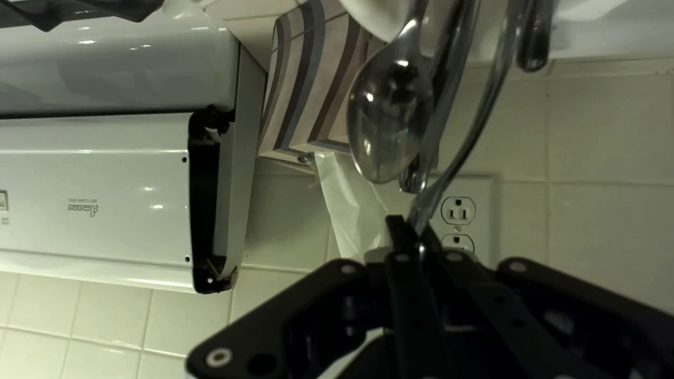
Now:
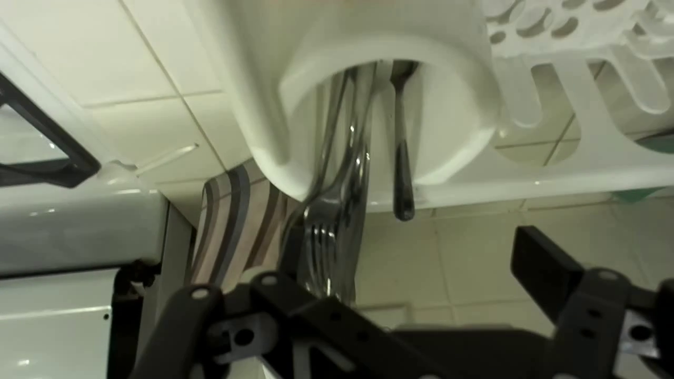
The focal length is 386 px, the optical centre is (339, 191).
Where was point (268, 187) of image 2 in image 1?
[347, 25]
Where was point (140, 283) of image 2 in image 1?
[214, 129]
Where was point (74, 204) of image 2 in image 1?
[152, 41]
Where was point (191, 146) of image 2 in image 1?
out of view
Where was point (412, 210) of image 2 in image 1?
[545, 59]
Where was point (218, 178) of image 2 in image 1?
[290, 14]
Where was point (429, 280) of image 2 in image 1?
[528, 151]
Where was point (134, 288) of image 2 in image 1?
[209, 133]
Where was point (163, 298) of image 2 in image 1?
[238, 146]
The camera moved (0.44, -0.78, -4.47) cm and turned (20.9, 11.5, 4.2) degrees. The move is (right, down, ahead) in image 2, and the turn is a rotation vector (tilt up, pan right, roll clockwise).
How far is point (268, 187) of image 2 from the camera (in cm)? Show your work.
In image 1: (347, 25)
Lens distortion: small
Corrected for the turn = (347, 25) rotated by (-20.9, -11.5, -4.2) degrees = (264, 176)
Parallax in y = 176 - 187 = -11 px
Pixels from centre = 176 - 191 = -15 px
Depth = (focal length · move down - pixels from centre · move ahead) / parallax = (386 · (-0.78) - (-15) · (-4.47)) / (-11) = (-301.08 - 67.05) / (-11) = -368.13 / (-11) = 33.5 cm
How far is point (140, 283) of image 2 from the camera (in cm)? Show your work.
In image 1: (214, 129)
Lens distortion: small
Corrected for the turn = (214, 129) rotated by (-20.9, -11.5, -4.2) degrees = (119, 286)
Parallax in x = 119 - 140 = -21 px
Pixels from centre = 119 - 339 = -220 px
Depth = (focal length · move right - pixels from centre · move ahead) / parallax = (386 · 0.44 - (-220) · (-4.47)) / (-21) = (169.84 - 983.4) / (-21) = -813.56 / (-21) = 38.7 cm
